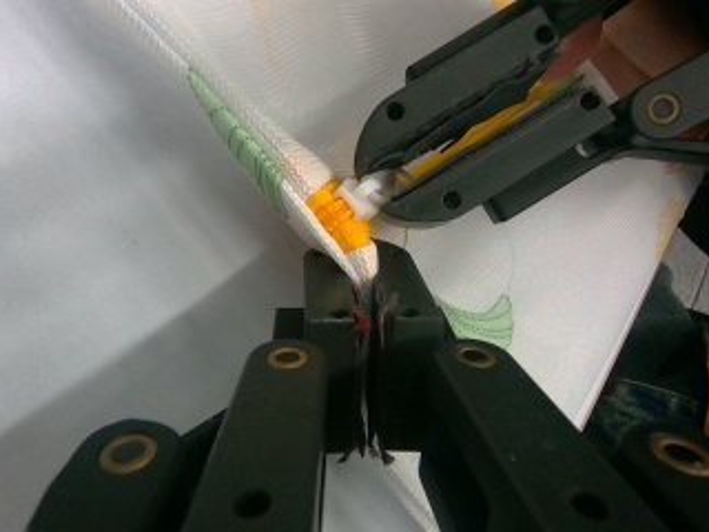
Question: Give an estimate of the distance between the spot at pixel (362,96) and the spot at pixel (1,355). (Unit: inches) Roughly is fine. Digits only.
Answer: 5

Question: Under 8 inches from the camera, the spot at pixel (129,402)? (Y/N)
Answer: Y

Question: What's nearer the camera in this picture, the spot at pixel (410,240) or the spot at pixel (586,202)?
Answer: spot at pixel (410,240)

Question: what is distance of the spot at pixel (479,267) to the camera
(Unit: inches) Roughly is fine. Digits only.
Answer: 6

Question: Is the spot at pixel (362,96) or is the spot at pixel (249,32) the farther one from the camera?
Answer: spot at pixel (362,96)

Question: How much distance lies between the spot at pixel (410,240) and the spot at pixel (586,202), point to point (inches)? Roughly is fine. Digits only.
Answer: 4

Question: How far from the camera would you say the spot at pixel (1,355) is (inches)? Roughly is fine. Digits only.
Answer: 3

